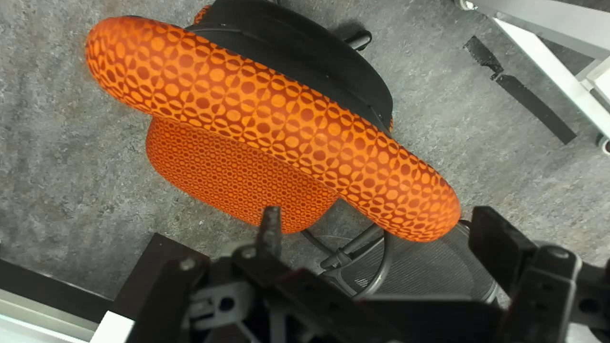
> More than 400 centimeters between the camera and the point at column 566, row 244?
No
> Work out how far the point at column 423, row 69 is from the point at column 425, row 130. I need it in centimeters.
I get 23.3 centimeters.
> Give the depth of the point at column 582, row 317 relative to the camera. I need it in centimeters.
I'd say 11.3 centimeters.
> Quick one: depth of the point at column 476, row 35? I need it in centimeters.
113.5 centimeters.
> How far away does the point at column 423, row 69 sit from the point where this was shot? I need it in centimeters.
I'd say 120.1 centimeters.
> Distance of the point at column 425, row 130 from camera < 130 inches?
Yes
